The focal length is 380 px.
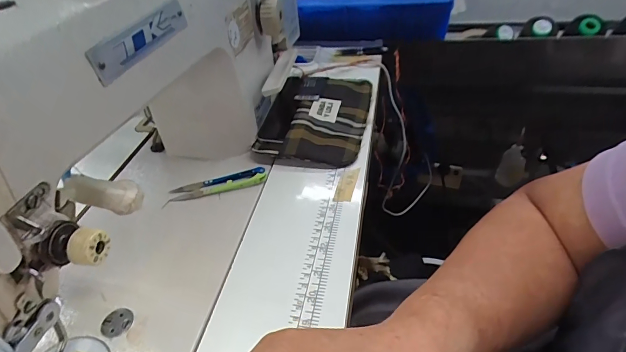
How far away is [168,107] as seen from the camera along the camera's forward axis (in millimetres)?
389

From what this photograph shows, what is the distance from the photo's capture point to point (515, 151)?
1032 millimetres

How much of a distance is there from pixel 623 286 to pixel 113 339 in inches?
13.59

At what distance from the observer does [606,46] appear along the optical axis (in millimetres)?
832

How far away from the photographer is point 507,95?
1.21 metres

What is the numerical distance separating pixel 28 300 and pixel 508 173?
1113 millimetres

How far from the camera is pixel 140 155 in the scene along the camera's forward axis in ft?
1.56

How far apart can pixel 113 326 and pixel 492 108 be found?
3.931 ft

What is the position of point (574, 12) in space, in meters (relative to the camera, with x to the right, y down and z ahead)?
(0.687, -0.429, 1.007)

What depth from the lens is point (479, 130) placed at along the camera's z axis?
1.23 m

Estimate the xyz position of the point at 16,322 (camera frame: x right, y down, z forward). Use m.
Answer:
(-0.161, 0.079, 0.208)

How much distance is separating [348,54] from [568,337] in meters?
0.52

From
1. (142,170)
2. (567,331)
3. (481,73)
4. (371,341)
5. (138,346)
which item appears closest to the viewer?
(371,341)

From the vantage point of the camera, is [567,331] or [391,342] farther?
[567,331]

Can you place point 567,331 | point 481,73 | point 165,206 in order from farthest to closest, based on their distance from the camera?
point 481,73 → point 165,206 → point 567,331

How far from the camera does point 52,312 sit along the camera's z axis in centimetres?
23.0

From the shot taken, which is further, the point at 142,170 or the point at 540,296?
the point at 142,170

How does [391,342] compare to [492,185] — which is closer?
[391,342]

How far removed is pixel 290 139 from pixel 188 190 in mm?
126

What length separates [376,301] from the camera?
19.28 inches

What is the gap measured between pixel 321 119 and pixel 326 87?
71 millimetres

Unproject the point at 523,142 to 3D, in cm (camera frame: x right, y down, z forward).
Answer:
(55.5, -8.8, 101.2)

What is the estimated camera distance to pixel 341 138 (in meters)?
0.46
